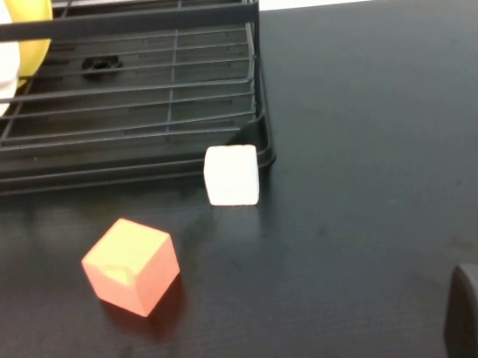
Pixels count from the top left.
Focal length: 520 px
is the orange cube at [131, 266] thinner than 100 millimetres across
yep
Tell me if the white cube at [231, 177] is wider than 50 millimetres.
nope
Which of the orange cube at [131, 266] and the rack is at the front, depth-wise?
the orange cube
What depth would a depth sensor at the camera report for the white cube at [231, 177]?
319 millimetres
